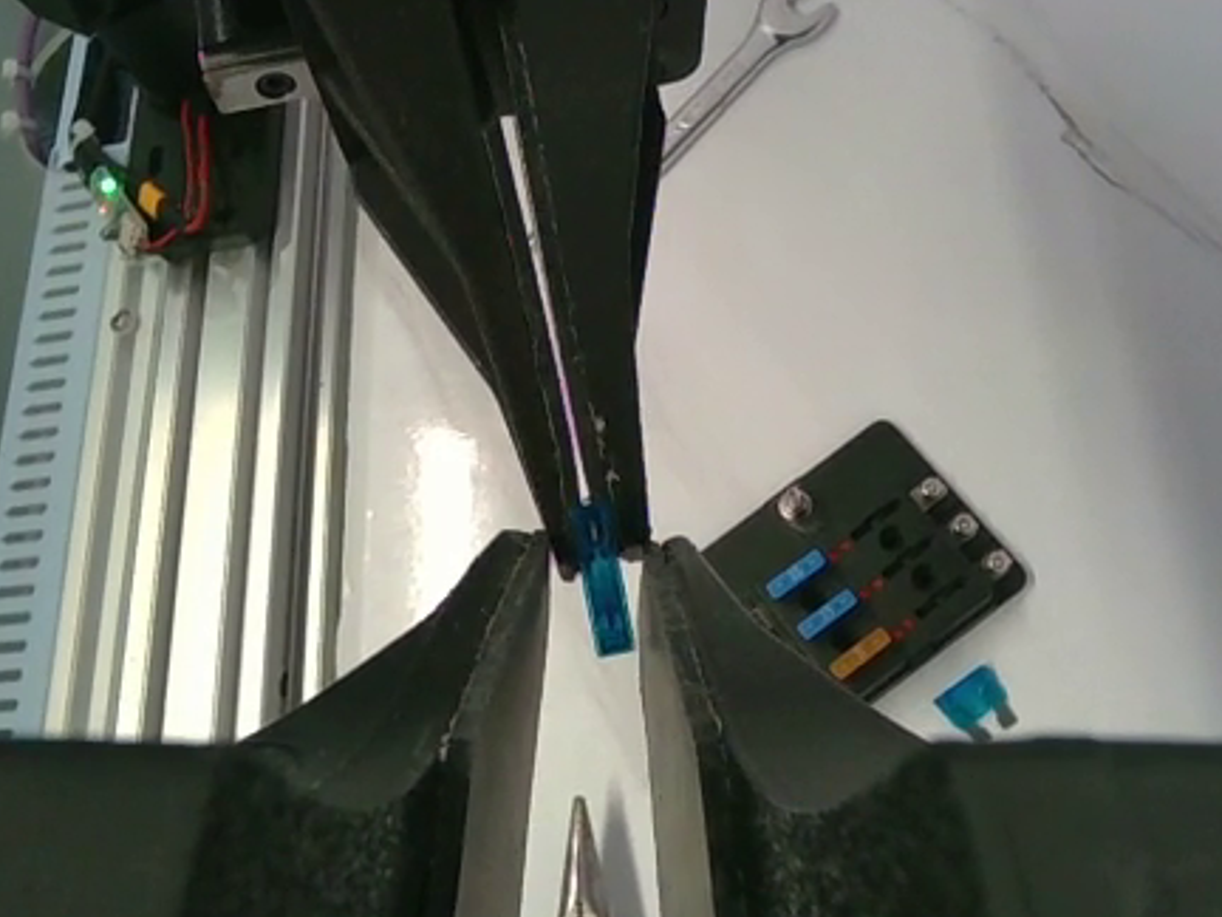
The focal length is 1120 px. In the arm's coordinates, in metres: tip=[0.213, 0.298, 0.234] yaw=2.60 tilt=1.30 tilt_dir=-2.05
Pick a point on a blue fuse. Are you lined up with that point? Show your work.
Blue fuse: pixel (595, 530)
Going straight down, the gripper lands at: (571, 558)
Offset right in the picture ≈ 0.003 m
Offset up in the picture ≈ 0.004 m
Picture right, in the arm's axes = (cos(yaw), sin(yaw)) = (cos(2.60), sin(2.60)) = (-0.857, 0.516)
Picture up, in the arm's axes = (-sin(yaw), cos(yaw)) = (-0.516, -0.857)
Move = offset right * picture right + offset up * picture up = 0.003 * (-0.857, 0.516) + 0.004 * (-0.516, -0.857) = (-0.005, -0.002) m
Goal = tip + move = (0.213, 0.298) + (-0.005, -0.002) = (0.208, 0.296) m
Length of the move = sqrt((-0.005)^2 + (-0.002)^2) = 0.005 m
Lined up (within 0.02 m)? 0.005 < 0.02, so yes
